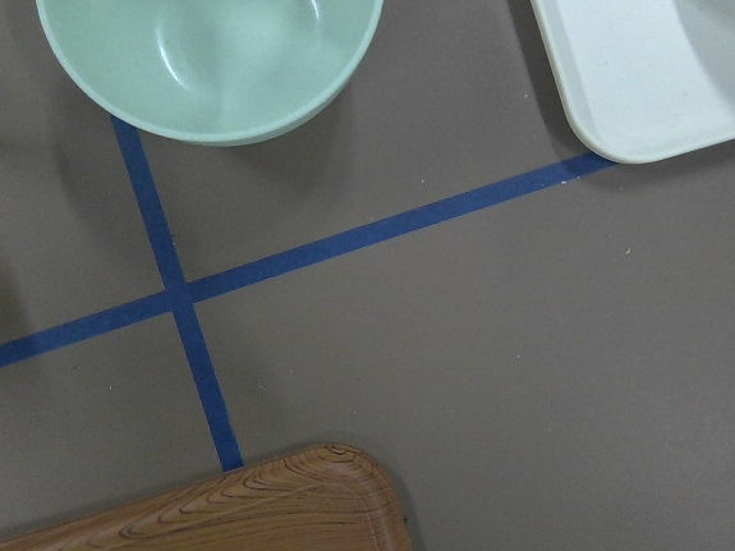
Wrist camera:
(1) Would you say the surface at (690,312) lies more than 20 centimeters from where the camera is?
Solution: yes
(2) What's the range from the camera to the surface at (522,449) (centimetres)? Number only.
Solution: 27.7
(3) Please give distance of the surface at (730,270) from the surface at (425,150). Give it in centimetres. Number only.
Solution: 15.9
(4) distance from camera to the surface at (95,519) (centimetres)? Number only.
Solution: 26.4
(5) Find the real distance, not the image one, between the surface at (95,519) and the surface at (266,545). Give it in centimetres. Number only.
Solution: 7.8
